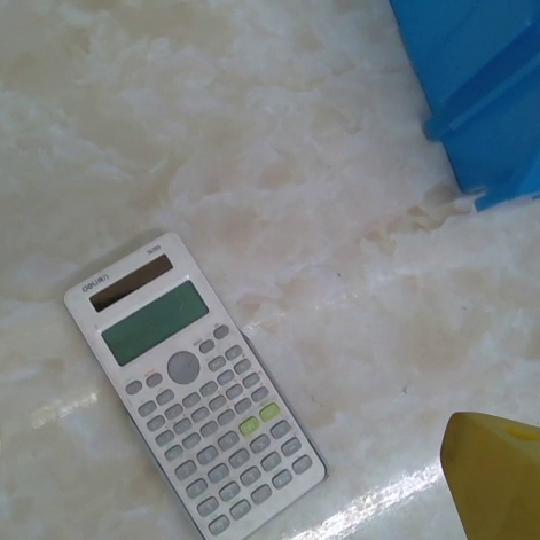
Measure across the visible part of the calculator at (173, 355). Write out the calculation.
Real span ≈ 16.7 cm
Opposite edges: (116, 263), (273, 516)
Apparent span = √((273 − 116)² + (516 − 263)²) = 298 px
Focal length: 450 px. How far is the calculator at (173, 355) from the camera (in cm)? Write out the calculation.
Distance = focal length × real span ÷ apparent span = 450 × 16.7 ÷ 298 = 25.2 cm
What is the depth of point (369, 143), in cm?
31.1
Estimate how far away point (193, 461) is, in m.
0.248
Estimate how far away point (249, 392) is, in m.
0.258
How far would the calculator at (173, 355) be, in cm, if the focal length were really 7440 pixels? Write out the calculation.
Distance = focal length × real span ÷ apparent span = 7440 × 16.7 ÷ 298 = 416.9 cm
